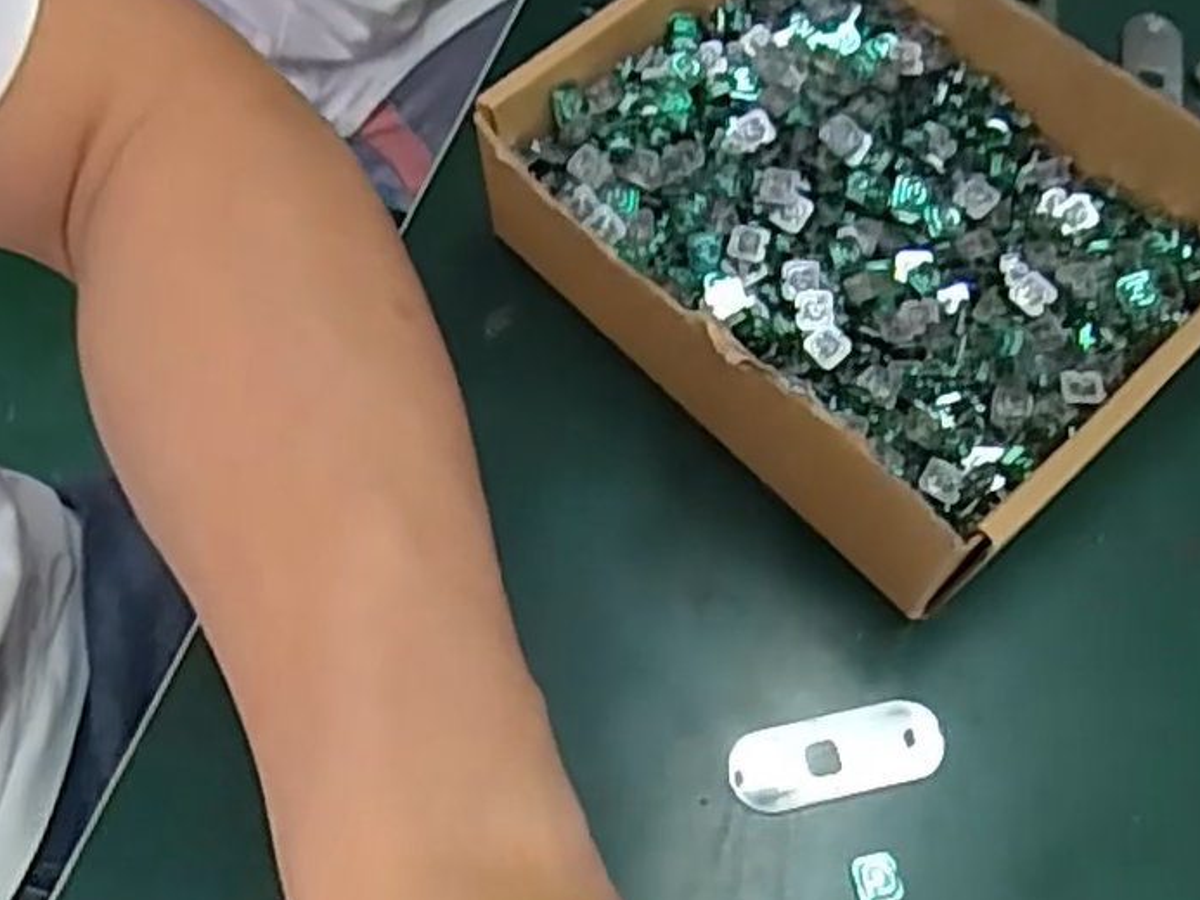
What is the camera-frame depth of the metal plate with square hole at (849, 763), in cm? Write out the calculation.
Edges: (727, 782), (942, 732)
Actual size across the view ≈ 5.1 cm
Size in pixels = √((942 - 727)² + (782 - 732)²) = 221 px
Focal length ≈ 1100 px
Distance = focal length × actual size / size in pixels = 1100 × 5.1 / 221 = 25.4 cm
